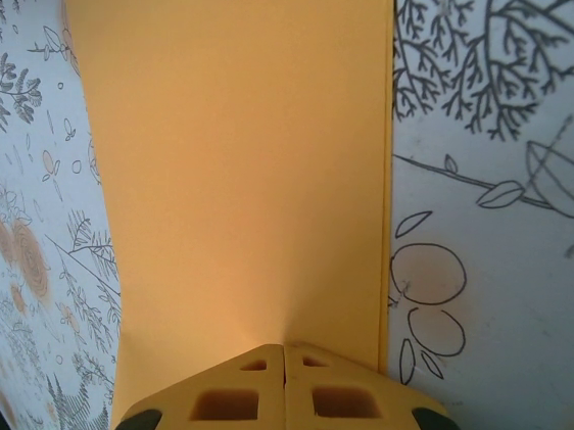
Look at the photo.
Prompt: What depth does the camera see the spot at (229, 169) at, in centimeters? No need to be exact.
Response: 9 centimeters

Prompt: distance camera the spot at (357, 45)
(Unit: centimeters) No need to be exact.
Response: 6 centimeters

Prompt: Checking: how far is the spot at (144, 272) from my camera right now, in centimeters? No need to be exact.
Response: 13 centimeters

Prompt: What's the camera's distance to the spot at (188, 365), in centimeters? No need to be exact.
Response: 12 centimeters

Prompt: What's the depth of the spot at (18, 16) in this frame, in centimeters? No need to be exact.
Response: 14 centimeters

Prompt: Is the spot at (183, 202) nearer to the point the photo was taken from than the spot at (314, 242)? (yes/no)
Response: no

